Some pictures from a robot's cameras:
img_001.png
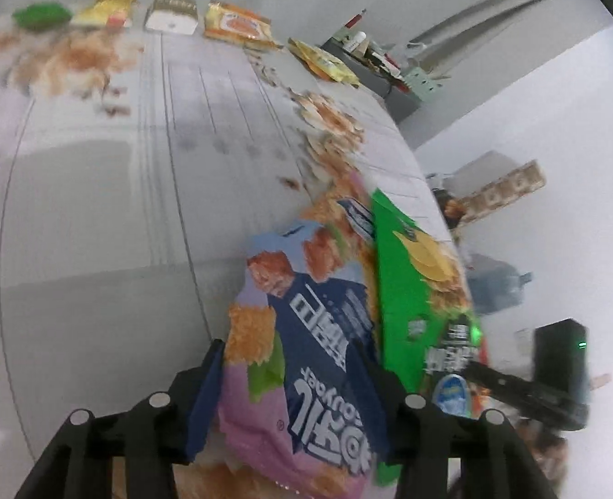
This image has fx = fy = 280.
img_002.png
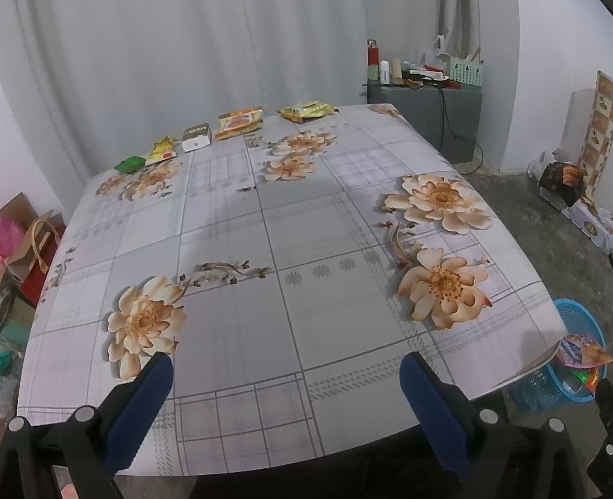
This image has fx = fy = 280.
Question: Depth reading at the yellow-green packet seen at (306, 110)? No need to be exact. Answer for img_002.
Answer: 50 centimetres

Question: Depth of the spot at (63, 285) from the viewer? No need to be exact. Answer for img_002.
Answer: 28 centimetres

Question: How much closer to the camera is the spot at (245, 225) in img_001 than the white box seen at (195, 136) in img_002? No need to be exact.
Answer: 33 centimetres

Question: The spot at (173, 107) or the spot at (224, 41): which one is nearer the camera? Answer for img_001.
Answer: the spot at (173, 107)

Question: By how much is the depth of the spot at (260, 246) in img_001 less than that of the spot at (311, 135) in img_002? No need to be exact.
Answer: 31 centimetres

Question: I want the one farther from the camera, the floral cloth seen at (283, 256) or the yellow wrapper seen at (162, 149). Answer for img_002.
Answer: the yellow wrapper

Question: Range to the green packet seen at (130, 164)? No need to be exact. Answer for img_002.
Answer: 49 centimetres

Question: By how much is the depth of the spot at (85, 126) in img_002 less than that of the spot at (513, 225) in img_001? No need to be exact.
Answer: 56 centimetres

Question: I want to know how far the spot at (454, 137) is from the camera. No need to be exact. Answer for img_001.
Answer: 130 centimetres

